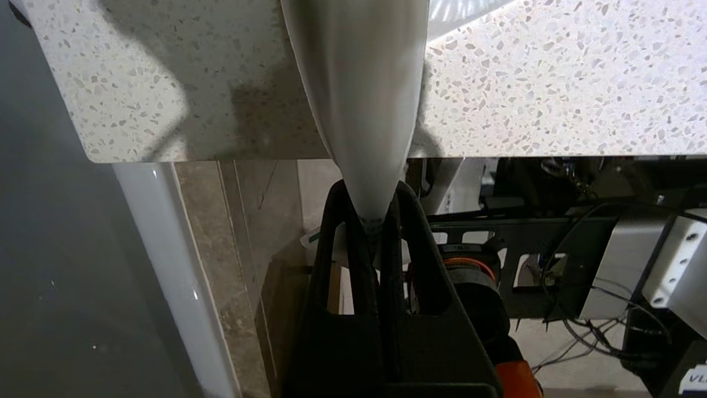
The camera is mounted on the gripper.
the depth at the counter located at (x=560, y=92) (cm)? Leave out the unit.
22.1
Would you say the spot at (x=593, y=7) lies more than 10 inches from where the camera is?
No.
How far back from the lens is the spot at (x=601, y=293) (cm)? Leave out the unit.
46.6
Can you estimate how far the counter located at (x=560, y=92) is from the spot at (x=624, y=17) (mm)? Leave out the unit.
41
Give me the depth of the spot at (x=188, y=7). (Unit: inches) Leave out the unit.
7.8
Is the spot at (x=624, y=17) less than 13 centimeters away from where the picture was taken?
No.
